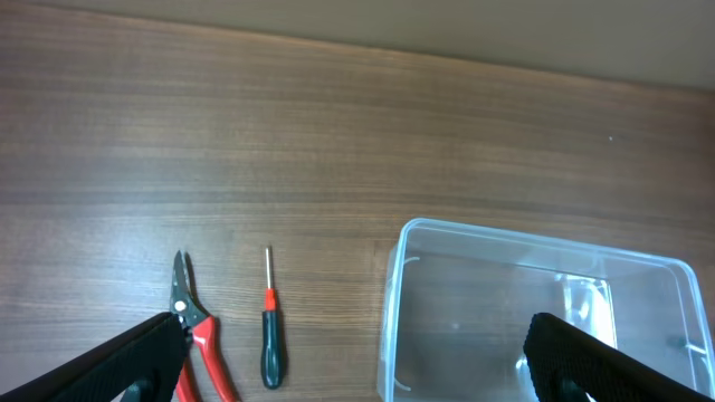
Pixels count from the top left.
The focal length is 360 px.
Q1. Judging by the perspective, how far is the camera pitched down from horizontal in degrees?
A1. 71°

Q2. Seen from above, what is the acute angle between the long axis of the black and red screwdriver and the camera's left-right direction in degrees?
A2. 86°

